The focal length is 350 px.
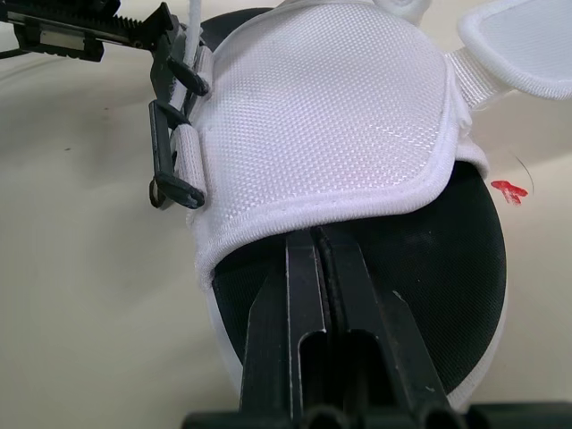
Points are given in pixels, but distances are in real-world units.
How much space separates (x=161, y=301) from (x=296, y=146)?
0.064 meters

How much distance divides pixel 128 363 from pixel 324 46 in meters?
0.114

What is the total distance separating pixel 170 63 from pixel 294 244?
0.085 meters

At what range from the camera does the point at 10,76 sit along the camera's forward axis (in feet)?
0.762

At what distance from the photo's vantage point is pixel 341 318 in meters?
0.062

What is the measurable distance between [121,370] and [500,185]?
0.144 meters

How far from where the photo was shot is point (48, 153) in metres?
0.169

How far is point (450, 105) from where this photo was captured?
0.341 feet

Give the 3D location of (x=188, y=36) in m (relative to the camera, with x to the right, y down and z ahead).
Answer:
(-0.037, -0.066, 0.128)

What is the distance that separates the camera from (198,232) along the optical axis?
104 millimetres

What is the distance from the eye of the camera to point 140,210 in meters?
0.138

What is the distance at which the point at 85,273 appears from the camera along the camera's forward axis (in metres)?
0.120

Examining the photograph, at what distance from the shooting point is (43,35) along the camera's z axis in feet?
0.498

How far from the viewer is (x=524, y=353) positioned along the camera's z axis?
0.091m

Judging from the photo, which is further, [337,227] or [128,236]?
[128,236]

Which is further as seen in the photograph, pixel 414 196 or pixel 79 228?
pixel 79 228

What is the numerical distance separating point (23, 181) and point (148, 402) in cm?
12.4

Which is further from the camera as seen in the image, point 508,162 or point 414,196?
point 508,162

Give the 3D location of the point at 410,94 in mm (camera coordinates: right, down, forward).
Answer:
(36, -36, 104)

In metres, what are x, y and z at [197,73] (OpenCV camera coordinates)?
(-0.032, -0.050, 0.122)

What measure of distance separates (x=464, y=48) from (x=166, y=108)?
0.309 feet
